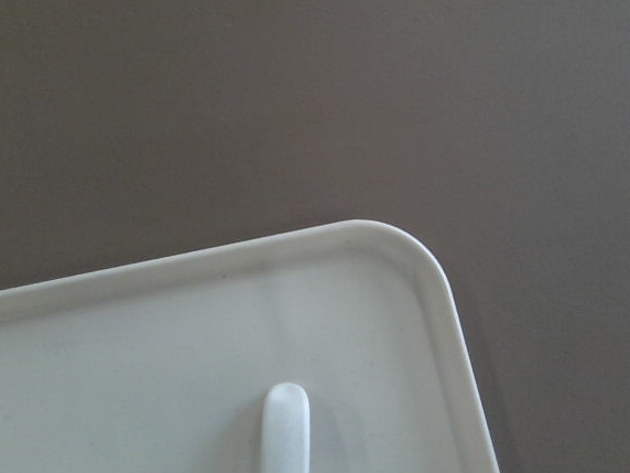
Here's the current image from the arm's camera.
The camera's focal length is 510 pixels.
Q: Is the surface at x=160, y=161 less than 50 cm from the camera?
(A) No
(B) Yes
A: (B) Yes
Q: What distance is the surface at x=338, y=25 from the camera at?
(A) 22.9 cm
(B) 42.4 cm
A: (A) 22.9 cm
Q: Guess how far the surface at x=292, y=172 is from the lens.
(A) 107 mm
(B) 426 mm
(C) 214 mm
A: (C) 214 mm
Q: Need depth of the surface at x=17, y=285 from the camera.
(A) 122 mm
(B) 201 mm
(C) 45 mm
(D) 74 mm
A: (B) 201 mm
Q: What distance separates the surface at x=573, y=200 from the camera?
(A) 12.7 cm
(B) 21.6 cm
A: (B) 21.6 cm
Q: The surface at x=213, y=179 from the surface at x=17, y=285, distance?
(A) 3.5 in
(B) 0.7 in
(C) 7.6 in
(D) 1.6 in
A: (A) 3.5 in
